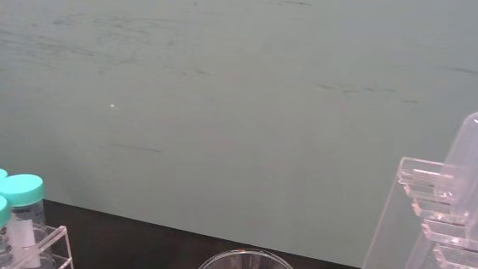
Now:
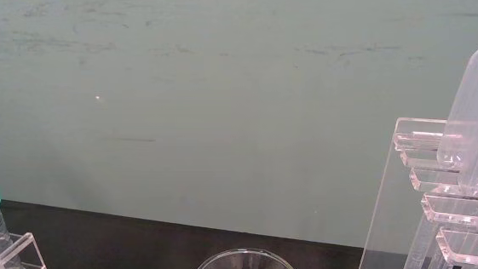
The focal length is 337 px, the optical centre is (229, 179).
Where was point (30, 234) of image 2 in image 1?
[63, 227]
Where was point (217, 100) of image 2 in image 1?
[227, 119]
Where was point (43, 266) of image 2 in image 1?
[69, 258]
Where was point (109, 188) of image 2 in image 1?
[111, 193]
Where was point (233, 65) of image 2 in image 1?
[246, 89]
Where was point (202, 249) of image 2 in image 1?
[211, 256]
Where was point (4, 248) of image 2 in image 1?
[41, 238]
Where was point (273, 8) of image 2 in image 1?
[288, 43]
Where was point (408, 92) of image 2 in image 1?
[402, 130]
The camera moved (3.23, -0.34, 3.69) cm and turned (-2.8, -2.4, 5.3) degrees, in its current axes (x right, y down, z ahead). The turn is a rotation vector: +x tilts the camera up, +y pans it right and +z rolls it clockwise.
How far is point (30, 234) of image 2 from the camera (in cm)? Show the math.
Match in image 1: (63, 227)
Lens distortion: small
Corrected for the turn = (63, 227) rotated by (2.8, 2.4, -5.3) degrees = (85, 224)
Shift in x = 85 - 30 = 55 px
Pixels from centre = 85 - 229 = -144 px
Depth = (focal length * move right - pixels from centre * move ahead) / shift = (337 * 3.23 - (-144) * 3.69) / 55 = (1088.51 - (-531.36)) / 55 = 1619.87 / 55 = 29.5 cm
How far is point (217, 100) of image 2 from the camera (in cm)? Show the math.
Match in image 1: (227, 119)
Lens distortion: small
Corrected for the turn = (227, 119) rotated by (2.8, 2.4, -5.3) degrees = (235, 102)
Shift in x = 235 - 217 = 18 px
Pixels from centre = 235 - 229 = 6 px
Depth = (focal length * move right - pixels from centre * move ahead) / shift = (337 * 3.23 - 6 * 3.69) / 18 = (1088.51 - 22.14) / 18 = 1066.37 / 18 = 59.2 cm
